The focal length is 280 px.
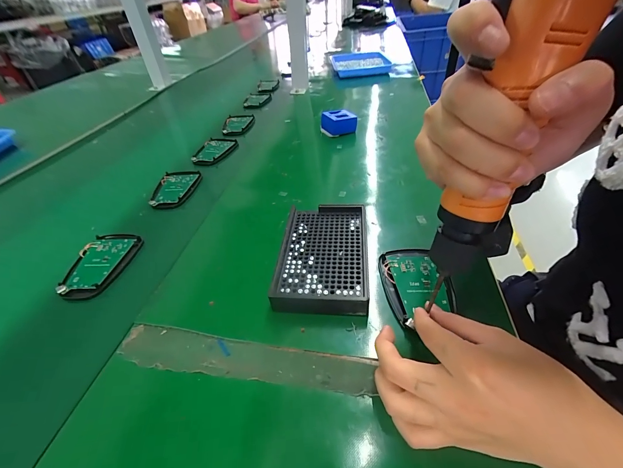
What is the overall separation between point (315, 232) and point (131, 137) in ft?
1.944

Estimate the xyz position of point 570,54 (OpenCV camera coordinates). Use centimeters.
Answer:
(11.0, -7.6, 12.0)

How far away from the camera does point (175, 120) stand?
84.3cm

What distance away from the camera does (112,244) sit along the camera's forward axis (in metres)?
0.358

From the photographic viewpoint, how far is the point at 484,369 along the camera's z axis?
154 mm

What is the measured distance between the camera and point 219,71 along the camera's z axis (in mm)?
1182

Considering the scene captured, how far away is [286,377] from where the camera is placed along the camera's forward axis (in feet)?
0.735

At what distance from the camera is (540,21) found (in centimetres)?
11.6

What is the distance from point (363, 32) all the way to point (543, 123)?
1799 mm

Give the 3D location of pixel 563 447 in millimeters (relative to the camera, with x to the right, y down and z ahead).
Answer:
(135, 114, 152)

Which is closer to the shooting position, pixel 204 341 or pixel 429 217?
pixel 204 341

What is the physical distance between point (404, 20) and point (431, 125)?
6.624ft

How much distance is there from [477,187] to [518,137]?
2.7 cm

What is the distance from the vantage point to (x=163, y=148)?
754 millimetres

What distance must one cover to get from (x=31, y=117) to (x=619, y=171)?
152.2 centimetres

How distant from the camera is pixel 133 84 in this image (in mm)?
1028

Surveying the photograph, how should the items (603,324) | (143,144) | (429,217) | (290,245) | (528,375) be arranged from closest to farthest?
(528,375), (603,324), (290,245), (429,217), (143,144)

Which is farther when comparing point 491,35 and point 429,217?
point 429,217

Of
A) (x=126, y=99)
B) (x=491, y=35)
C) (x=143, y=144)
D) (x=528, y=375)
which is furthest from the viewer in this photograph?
(x=126, y=99)

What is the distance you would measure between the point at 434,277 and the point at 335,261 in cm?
9.7

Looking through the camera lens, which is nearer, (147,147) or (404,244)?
(404,244)

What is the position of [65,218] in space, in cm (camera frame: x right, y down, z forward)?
(-49.4, -3.2, 56.9)

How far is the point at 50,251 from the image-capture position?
0.564m
